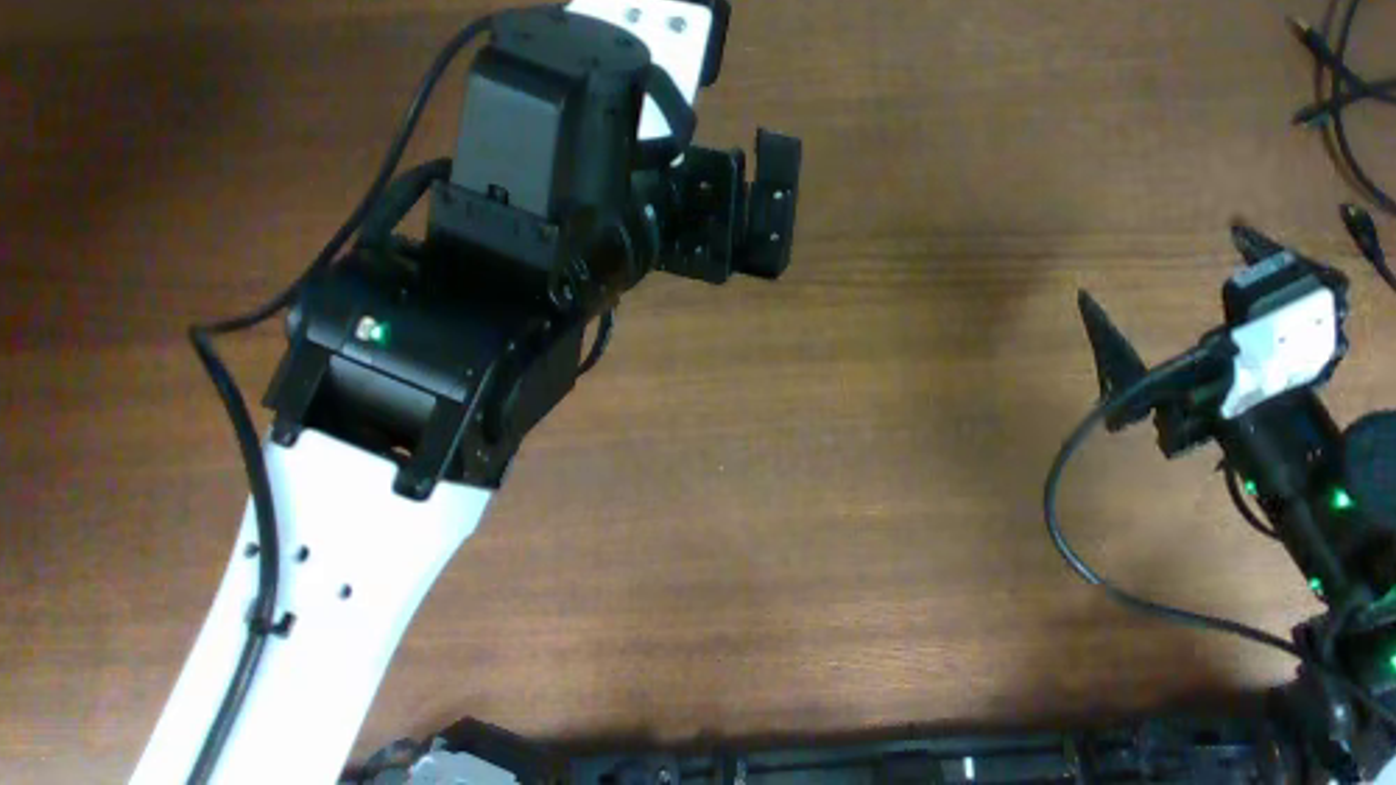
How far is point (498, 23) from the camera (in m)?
0.448
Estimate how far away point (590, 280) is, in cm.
48.4
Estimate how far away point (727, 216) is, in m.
0.561
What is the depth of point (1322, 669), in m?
0.607
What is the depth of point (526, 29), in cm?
45.0
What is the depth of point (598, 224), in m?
0.498
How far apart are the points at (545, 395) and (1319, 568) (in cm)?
40.5
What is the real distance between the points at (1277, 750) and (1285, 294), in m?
0.252
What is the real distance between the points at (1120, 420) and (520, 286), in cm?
35.9
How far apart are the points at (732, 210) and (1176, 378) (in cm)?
26.0
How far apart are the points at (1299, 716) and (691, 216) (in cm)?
43.5
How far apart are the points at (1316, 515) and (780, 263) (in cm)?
28.4
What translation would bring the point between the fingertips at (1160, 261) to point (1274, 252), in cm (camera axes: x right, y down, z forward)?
5.6, -0.4, -2.8
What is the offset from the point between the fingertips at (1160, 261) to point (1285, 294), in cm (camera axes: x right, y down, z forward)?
7.2, 1.9, -0.2
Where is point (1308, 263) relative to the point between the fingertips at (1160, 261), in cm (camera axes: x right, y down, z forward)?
7.0, 0.2, -4.1
